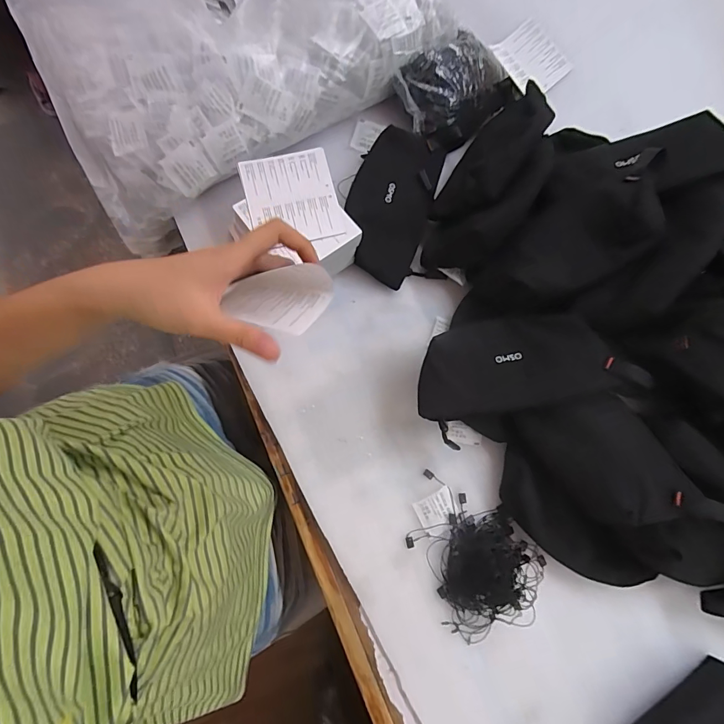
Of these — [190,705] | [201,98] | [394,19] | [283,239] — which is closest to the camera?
[283,239]

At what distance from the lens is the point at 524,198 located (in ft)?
1.420

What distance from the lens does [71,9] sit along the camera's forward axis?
0.431 meters

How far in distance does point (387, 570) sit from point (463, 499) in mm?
106

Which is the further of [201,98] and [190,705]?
[201,98]

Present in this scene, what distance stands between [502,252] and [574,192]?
96 millimetres

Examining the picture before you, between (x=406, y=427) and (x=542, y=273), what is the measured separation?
21.3 cm

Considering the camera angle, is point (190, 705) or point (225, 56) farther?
point (225, 56)

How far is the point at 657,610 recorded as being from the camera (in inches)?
16.70

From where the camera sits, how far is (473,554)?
407 mm

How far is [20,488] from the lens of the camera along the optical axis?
241mm

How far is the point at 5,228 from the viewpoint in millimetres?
1386

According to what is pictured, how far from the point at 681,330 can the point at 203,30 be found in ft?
1.807

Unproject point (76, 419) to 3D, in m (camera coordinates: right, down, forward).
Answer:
(-0.260, 0.052, 0.373)

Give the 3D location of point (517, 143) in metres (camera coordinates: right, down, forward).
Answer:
(0.161, -0.227, 0.426)

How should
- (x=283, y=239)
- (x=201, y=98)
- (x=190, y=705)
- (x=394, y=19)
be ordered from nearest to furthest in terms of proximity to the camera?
(x=283, y=239)
(x=190, y=705)
(x=201, y=98)
(x=394, y=19)

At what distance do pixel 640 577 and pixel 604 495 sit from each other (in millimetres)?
100

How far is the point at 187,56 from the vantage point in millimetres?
416

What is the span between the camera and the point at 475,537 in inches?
16.52

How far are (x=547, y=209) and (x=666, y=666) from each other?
1.573ft

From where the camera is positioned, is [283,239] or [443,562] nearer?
[283,239]

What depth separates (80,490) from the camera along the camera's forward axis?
0.909 ft

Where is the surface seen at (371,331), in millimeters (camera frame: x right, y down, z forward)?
(10, -35, 470)
